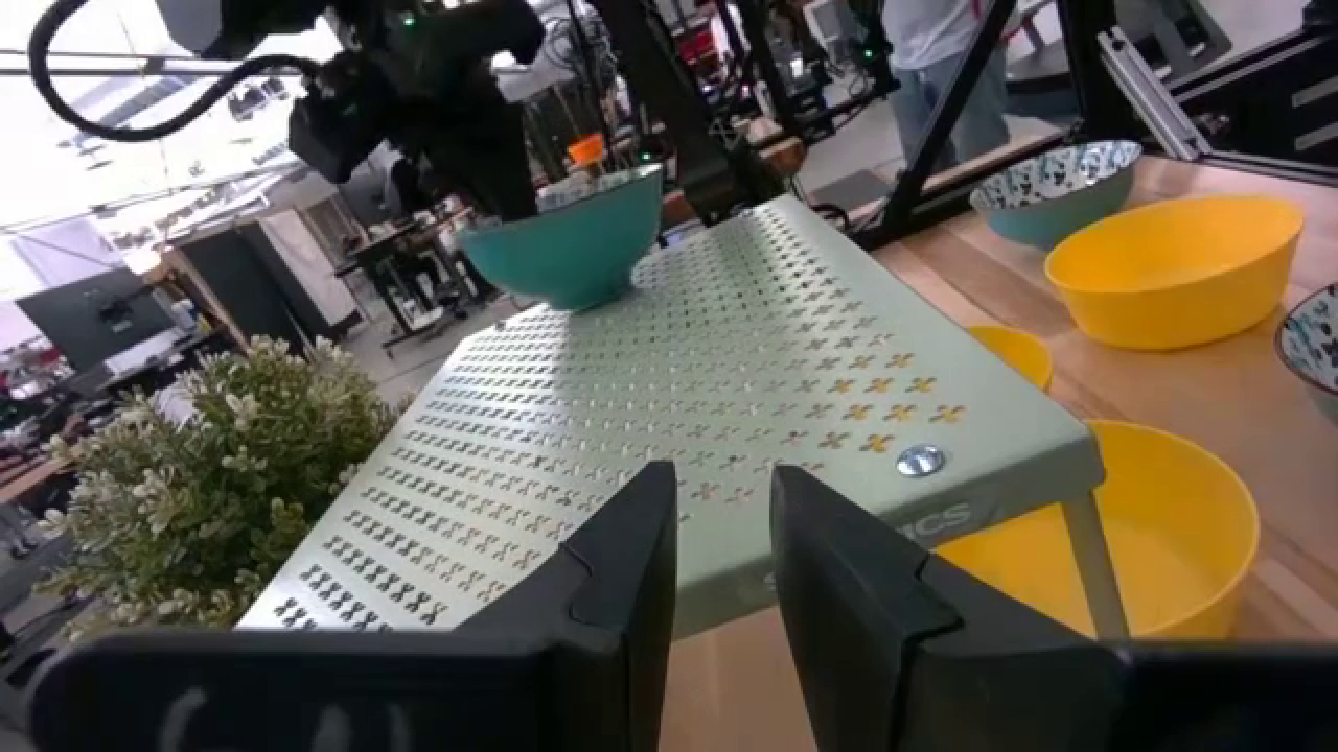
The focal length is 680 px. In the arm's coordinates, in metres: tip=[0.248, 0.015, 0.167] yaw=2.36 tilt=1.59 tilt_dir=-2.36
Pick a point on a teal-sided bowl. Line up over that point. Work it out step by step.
Teal-sided bowl: pixel (567, 235)
Going straight down, the gripper lands at: (769, 566)
Error right in the image ≈ -0.047 m
Error up in the image ≈ 0.217 m
Image right, in the arm's axes = (cos(yaw), sin(yaw)) = (cos(2.36), sin(2.36)) = (-0.710, 0.704)
Image up, in the arm's axes = (-sin(yaw), cos(yaw)) = (-0.704, -0.710)
Move = error right × image right + error up × image up = -0.047 × (-0.710, 0.704) + 0.217 × (-0.704, -0.710) = (-0.119, -0.187) m
Target = tip + move = (0.248, 0.015) + (-0.119, -0.187) = (0.129, -0.172) m
Length of the move = √((-0.119)² + (-0.187)²) = 0.222 m
Lined up before the move (within 0.02 m)? 0.222 ≥ 0.02, so no
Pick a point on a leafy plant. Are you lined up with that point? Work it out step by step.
Leafy plant: pixel (191, 471)
Going straight down, the gripper lands at: (769, 566)
Error right in the image ≈ -0.251 m
Error up in the image ≈ 0.183 m
Image right, in the arm's axes = (cos(yaw), sin(yaw)) = (cos(2.36), sin(2.36)) = (-0.710, 0.704)
Image up, in the arm's axes = (-sin(yaw), cos(yaw)) = (-0.704, -0.710)
Move = error right × image right + error up × image up = -0.251 × (-0.710, 0.704) + 0.183 × (-0.704, -0.710) = (0.049, -0.307) m
Target = tip + move = (0.248, 0.015) + (0.049, -0.307) = (0.297, -0.292) m
Length of the move = √(0.049² + (-0.307)²) = 0.311 m
Lined up (within 0.02 m)? 0.311 ≥ 0.02, so no
